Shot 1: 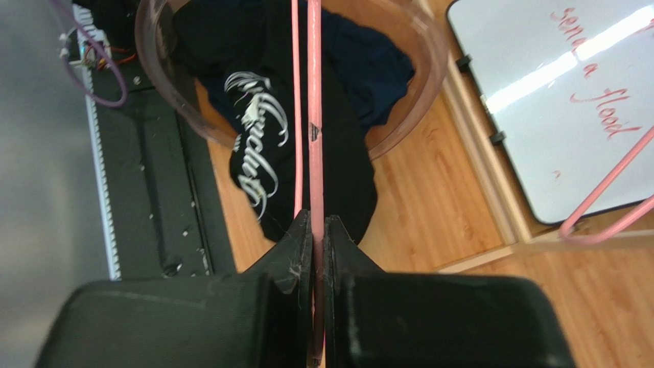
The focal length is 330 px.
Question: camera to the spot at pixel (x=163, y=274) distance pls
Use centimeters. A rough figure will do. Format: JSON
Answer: {"estimate_cm": 46}

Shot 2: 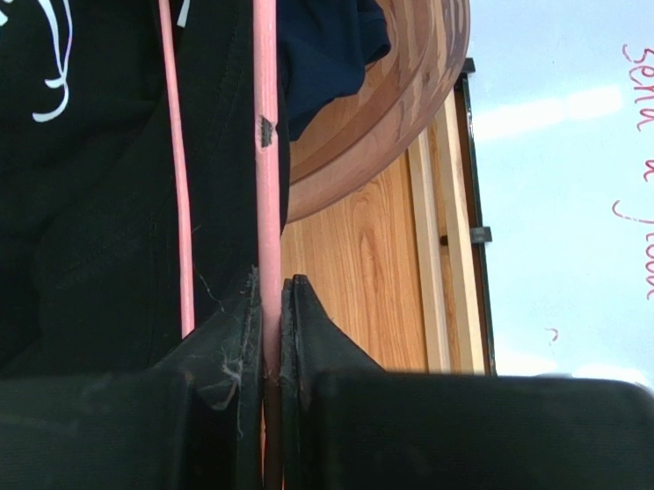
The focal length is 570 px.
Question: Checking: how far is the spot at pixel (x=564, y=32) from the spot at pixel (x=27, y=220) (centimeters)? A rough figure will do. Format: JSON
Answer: {"estimate_cm": 47}

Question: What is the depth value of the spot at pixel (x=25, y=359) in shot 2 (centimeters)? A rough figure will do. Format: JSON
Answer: {"estimate_cm": 22}

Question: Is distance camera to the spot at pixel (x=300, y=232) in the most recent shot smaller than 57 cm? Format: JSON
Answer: {"estimate": true}

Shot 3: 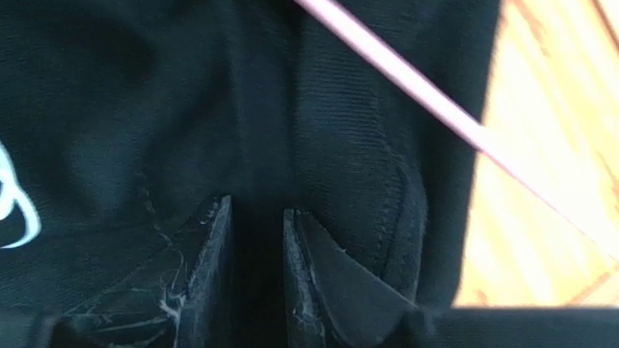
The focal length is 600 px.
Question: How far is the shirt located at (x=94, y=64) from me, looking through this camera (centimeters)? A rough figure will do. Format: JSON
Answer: {"estimate_cm": 12}

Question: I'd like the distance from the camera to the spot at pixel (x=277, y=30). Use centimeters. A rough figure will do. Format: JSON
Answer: {"estimate_cm": 13}

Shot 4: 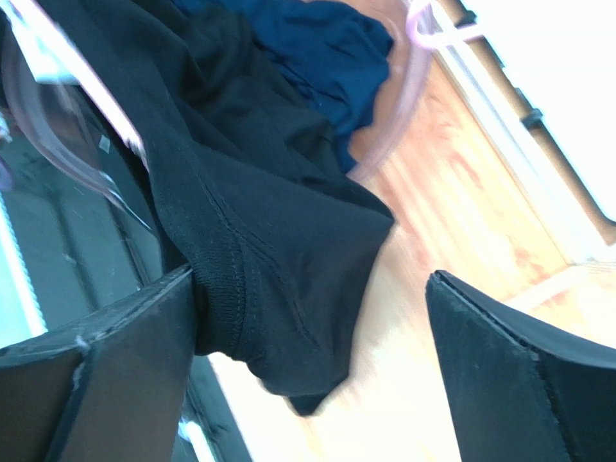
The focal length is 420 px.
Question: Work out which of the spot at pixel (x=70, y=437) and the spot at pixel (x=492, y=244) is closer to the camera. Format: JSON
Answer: {"estimate": "spot at pixel (x=70, y=437)"}

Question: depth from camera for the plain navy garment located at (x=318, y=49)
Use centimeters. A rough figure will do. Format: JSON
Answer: {"estimate_cm": 50}

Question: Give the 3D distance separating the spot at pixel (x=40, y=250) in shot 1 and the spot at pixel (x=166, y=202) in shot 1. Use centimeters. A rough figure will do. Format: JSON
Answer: {"estimate_cm": 18}

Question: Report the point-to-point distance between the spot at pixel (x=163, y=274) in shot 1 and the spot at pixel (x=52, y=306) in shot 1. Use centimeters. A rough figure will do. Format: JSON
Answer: {"estimate_cm": 15}

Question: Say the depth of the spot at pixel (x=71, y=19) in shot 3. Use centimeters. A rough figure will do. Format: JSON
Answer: {"estimate_cm": 12}

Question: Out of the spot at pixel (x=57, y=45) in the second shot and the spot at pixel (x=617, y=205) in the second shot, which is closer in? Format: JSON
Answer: {"estimate": "spot at pixel (x=57, y=45) in the second shot"}

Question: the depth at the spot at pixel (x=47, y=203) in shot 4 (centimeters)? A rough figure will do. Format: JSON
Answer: {"estimate_cm": 50}

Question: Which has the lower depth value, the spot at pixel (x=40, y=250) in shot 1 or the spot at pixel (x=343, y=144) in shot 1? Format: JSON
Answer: {"estimate": "spot at pixel (x=343, y=144) in shot 1"}

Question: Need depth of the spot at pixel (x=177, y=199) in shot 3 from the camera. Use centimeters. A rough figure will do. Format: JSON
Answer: {"estimate_cm": 13}

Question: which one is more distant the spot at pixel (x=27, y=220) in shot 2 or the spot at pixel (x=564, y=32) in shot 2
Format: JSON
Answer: {"estimate": "spot at pixel (x=564, y=32) in shot 2"}

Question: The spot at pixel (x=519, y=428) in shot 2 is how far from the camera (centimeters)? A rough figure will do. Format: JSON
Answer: {"estimate_cm": 3}

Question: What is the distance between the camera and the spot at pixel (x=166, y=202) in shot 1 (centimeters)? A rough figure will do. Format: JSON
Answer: {"estimate_cm": 49}

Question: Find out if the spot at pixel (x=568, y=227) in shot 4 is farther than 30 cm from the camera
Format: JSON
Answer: {"estimate": true}

